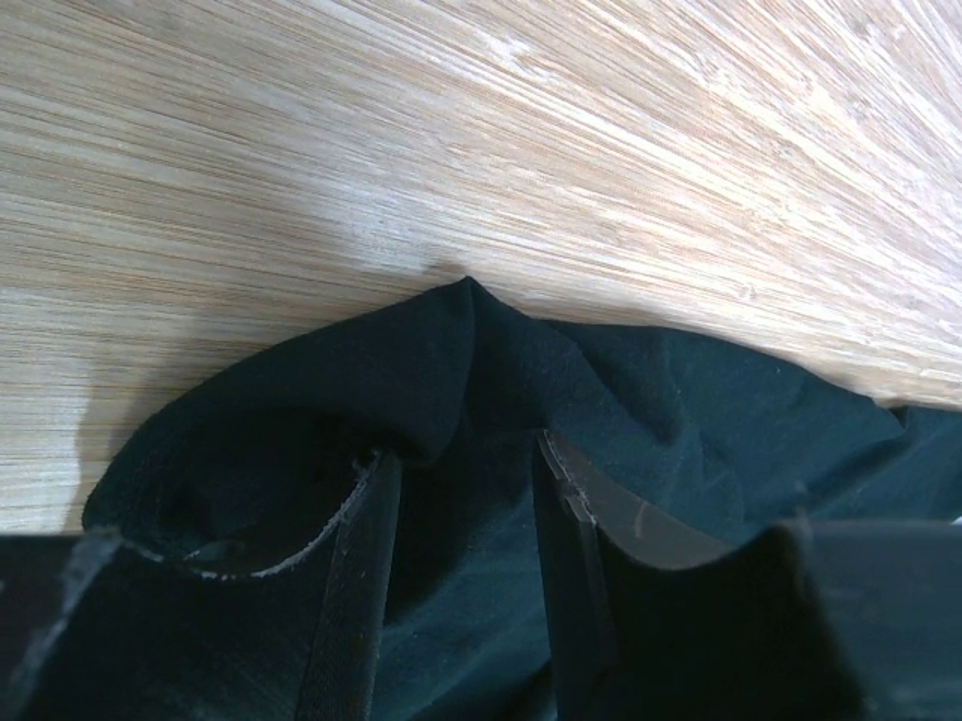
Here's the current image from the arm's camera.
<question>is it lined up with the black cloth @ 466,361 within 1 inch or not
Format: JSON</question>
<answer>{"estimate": true}</answer>
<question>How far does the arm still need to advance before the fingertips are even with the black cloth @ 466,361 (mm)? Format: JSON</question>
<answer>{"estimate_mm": 15}</answer>
